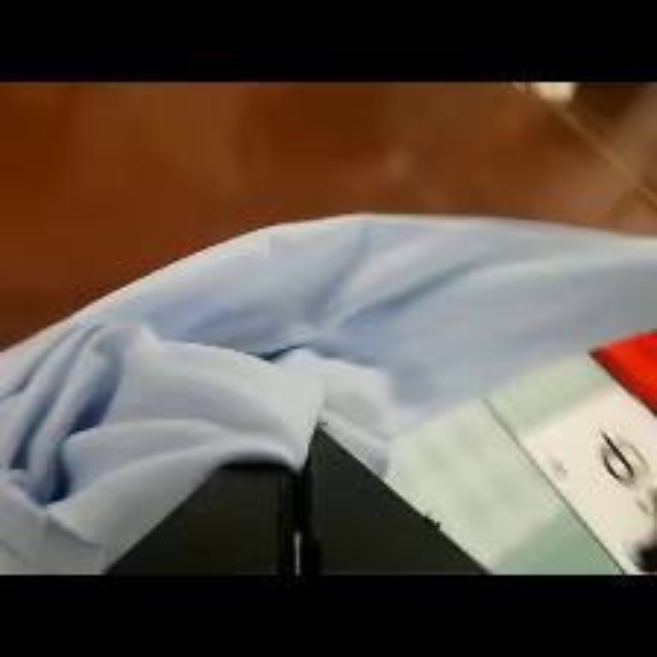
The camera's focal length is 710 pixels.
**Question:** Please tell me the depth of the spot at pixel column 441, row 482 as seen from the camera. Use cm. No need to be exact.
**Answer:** Estimated at 88 cm.

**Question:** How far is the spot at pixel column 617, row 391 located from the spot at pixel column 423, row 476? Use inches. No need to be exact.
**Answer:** Just about 20 in.

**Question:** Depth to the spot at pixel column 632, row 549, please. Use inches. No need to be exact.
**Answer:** That's 38 in.

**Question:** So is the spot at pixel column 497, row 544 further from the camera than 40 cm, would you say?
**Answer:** Yes

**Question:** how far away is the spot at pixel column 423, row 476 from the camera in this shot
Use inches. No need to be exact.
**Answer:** The depth is 34 in.

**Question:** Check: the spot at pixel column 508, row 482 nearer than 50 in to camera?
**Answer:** Yes

